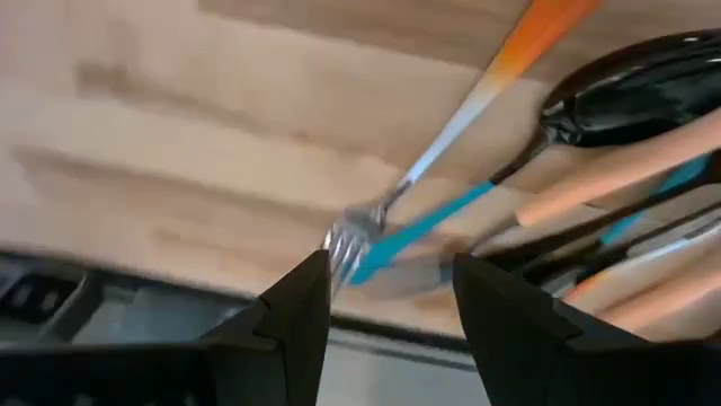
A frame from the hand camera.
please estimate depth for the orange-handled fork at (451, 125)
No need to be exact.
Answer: 6 inches.
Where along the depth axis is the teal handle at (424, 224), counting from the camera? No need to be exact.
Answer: 8 inches.
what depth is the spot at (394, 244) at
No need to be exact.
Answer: 8 inches.
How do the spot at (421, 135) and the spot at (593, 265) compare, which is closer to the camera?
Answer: The spot at (421, 135).
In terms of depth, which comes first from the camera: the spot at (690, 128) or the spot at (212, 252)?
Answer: The spot at (690, 128).
